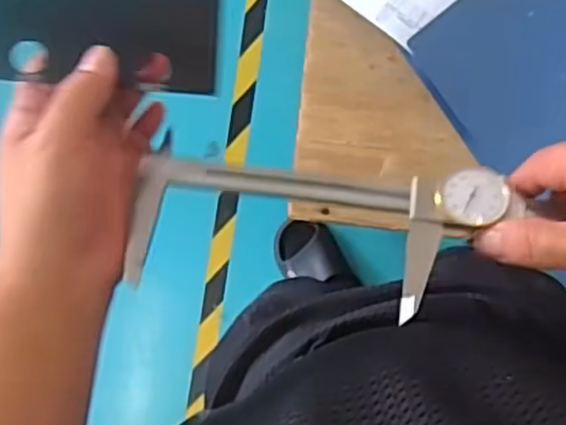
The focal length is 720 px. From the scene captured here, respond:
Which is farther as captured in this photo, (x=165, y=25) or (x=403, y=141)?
(x=165, y=25)

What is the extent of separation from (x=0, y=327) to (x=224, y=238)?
0.974 metres

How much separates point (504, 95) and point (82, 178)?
452 mm

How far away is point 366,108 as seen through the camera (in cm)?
70.4

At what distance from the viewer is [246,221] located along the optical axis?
1303 millimetres

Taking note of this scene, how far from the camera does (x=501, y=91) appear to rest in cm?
66.9

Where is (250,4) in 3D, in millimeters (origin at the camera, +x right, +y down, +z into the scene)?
(-56, -367, 1271)

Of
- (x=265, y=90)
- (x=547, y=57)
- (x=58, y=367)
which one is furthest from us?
(x=265, y=90)

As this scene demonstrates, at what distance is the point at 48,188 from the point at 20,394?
96mm

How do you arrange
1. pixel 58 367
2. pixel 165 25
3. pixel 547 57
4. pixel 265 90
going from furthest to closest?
pixel 165 25, pixel 265 90, pixel 547 57, pixel 58 367

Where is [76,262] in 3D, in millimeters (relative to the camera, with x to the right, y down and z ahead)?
(-101, 24, 355)

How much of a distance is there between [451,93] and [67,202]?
0.433 m

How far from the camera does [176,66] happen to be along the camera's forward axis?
179.3 centimetres

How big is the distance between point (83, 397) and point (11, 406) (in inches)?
1.67

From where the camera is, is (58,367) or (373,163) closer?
(58,367)

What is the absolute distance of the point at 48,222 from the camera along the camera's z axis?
34.7cm

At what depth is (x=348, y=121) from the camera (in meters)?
0.705

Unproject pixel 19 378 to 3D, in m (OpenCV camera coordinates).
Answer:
(-0.122, 0.077, 0.340)

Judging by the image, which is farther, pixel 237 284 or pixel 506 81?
pixel 237 284

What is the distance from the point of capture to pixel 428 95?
696 millimetres

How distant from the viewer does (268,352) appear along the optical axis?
543mm

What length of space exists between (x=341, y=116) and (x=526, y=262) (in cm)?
38.0

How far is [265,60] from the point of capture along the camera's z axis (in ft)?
4.164
